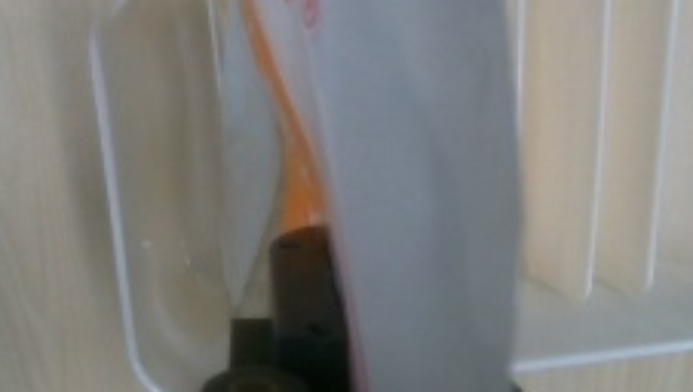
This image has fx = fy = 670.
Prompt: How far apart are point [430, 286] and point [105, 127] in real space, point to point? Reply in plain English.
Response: The Euclidean distance from point [430, 286] to point [105, 127] measures 5.8 inches.

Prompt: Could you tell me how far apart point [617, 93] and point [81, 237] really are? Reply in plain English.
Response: The 3D distance between point [617, 93] and point [81, 237] comes to 9.2 inches.

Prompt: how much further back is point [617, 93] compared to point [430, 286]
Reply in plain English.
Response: Measured from the camera, point [617, 93] sits behind point [430, 286] by 8.7 inches.

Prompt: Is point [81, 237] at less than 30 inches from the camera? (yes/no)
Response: yes

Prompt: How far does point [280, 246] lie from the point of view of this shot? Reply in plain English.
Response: Point [280, 246] has a depth from the camera of 4.6 inches.

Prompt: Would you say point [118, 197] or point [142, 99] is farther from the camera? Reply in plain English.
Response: Seen from the camera, of point [118, 197] and point [142, 99] the further one is point [142, 99].

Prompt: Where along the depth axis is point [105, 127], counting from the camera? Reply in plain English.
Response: Looking through the camera, point [105, 127] is about 7.4 inches away.

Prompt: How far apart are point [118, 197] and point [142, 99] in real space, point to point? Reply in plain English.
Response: Point [142, 99] lies at a distance from point [118, 197] of about 3.6 inches.

